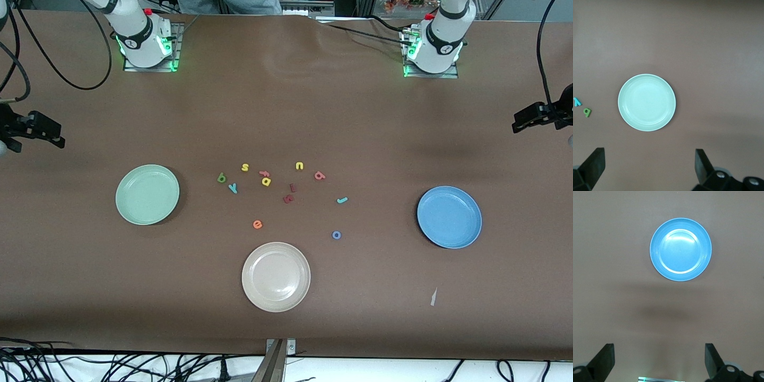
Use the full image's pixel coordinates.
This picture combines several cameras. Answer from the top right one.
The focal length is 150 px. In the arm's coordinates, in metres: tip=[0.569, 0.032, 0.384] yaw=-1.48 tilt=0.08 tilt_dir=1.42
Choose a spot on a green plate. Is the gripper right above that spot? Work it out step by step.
Green plate: at (646, 102)
Where the gripper would land: (665, 102)
Offset right in the picture ≈ -0.068 m
Offset up in the picture ≈ 0.002 m
Picture right, in the arm's axes = (cos(yaw), sin(yaw)) = (cos(-1.48), sin(-1.48)) = (0.091, -0.996)
Picture up, in the arm's axes = (-sin(yaw), cos(yaw)) = (0.996, 0.091)
Move = offset right · picture right + offset up · picture up = -0.068 · (0.091, -0.996) + 0.002 · (0.996, 0.091) = (-0.004, 0.068) m
Target = tip + move = (0.569, 0.032) + (-0.004, 0.068) = (0.565, 0.100) m
Distance to move = √((-0.004)² + 0.068²) = 0.068 m
Lined up (within 0.02 m)? 0.068 ≥ 0.02, so no
